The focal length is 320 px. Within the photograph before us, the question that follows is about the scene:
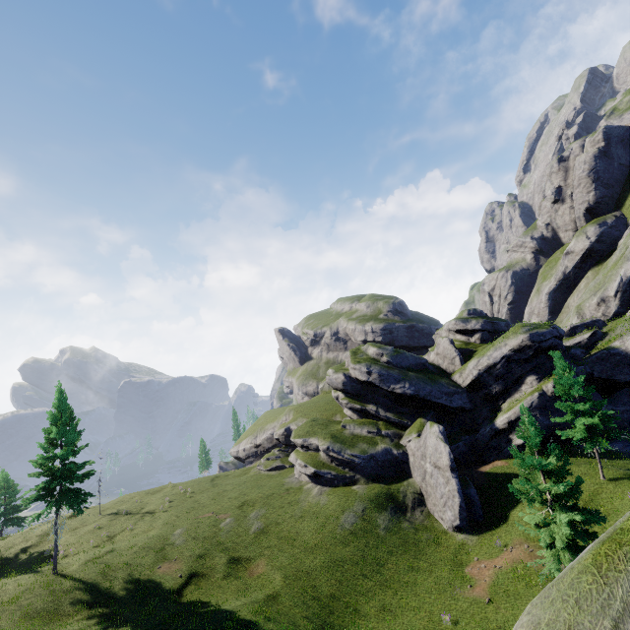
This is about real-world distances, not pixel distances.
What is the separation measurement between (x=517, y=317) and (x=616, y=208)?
27.2 metres

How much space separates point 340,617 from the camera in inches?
848

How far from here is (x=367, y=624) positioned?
20.9m

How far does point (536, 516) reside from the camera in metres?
18.0

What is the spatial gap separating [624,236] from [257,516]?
72866mm

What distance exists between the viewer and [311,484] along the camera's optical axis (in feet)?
122

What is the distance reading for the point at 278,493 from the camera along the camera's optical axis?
36906 millimetres

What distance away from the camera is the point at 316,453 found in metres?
39.2

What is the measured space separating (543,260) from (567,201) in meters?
13.1

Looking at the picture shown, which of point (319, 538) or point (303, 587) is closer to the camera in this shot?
point (303, 587)

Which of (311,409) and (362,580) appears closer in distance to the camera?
(362,580)

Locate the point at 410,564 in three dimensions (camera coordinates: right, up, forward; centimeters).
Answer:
(761, -1978, 2497)

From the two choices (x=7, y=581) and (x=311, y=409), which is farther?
(x=311, y=409)

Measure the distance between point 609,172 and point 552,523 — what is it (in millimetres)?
77061

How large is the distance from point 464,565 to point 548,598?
28.0 meters

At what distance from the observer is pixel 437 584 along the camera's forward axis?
23.0 meters

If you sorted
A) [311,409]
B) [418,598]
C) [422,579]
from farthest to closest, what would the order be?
[311,409] → [422,579] → [418,598]

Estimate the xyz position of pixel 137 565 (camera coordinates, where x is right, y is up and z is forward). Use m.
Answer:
(-14.91, -21.03, 26.44)

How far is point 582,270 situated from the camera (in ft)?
196

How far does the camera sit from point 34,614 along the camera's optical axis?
21.3 meters

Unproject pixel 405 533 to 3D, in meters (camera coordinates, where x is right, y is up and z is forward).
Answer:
(8.17, -19.77, 28.56)

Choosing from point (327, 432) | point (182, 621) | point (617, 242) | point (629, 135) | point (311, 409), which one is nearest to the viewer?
point (182, 621)

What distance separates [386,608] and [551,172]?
8721 cm
